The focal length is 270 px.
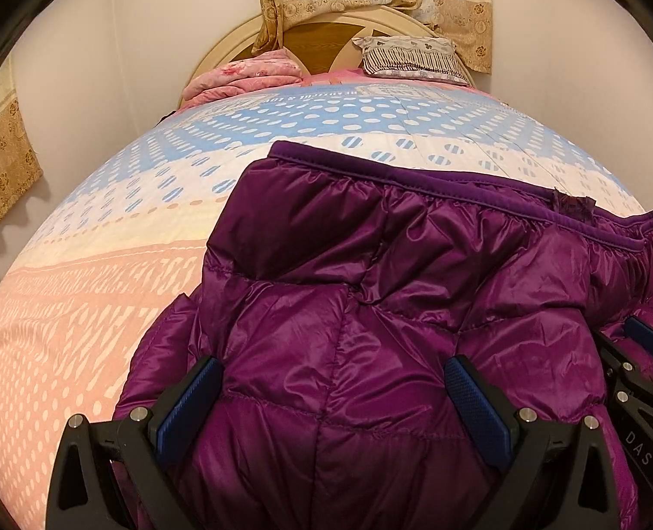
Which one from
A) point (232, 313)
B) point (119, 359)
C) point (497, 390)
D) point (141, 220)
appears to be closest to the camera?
point (497, 390)

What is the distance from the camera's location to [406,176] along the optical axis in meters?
0.11

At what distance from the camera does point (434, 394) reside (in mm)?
83

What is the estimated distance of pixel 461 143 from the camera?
1.149 ft

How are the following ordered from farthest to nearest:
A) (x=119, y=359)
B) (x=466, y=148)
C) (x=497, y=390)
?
(x=466, y=148) > (x=119, y=359) > (x=497, y=390)

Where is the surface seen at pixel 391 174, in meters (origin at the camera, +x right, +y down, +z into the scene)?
(0.028, -0.039, 0.108)

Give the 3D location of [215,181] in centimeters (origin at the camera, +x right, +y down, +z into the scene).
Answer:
(-14.0, -10.7, 30.5)

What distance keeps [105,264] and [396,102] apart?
66.9 cm

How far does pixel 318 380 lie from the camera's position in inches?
3.36

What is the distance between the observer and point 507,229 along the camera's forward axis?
0.331 ft

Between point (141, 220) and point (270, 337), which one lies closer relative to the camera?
point (270, 337)

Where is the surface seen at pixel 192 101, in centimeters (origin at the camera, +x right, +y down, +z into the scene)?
(-65.9, -81.8, 101.5)

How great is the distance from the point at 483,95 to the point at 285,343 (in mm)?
1264

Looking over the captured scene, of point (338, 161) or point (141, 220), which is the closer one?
point (338, 161)

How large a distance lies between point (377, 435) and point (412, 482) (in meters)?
0.02

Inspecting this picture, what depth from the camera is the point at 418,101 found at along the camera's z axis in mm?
582

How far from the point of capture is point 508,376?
0.08 meters

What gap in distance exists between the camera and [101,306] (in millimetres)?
174

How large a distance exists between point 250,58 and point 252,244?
1.79 metres

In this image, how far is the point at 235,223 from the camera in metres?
0.11

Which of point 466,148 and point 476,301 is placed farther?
point 466,148

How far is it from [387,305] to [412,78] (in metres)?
1.40
